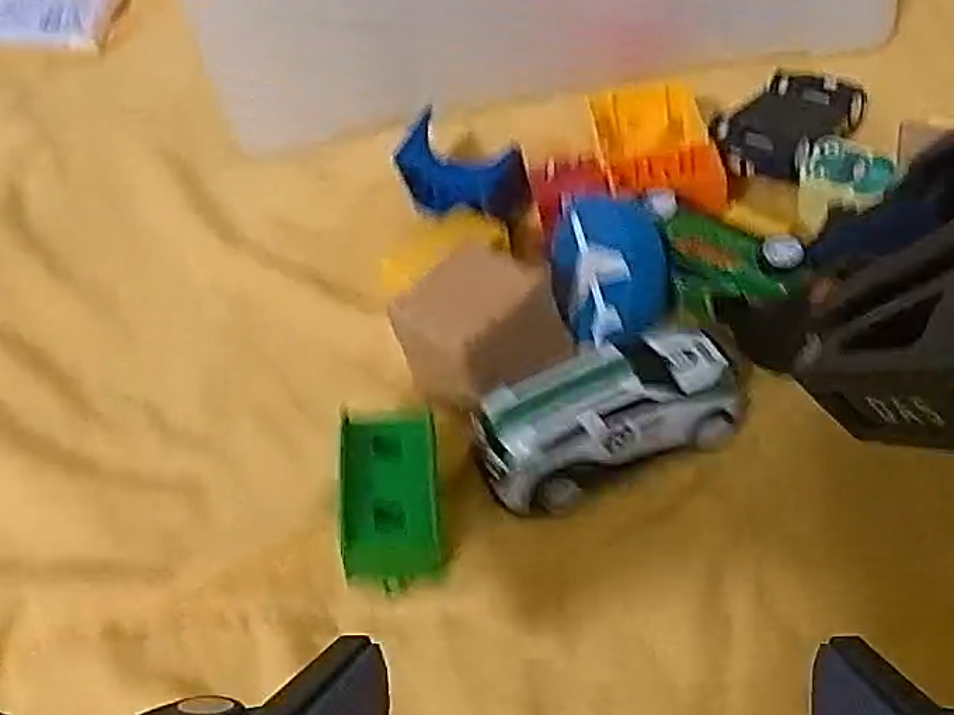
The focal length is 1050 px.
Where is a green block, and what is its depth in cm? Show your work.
Pixel: (393, 499)
Edge pixels: (383, 413), (397, 590)
Size in the image = sqrt((397 - 383)**2 + (590 - 413)**2) = 178 px
Physical size ~ 4.3 cm
Depth = focal length * physical size / size in the image = 1050 * 4.3 / 178 = 25.4 cm
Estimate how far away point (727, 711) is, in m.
0.209
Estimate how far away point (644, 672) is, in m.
0.217
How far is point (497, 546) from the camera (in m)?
0.241
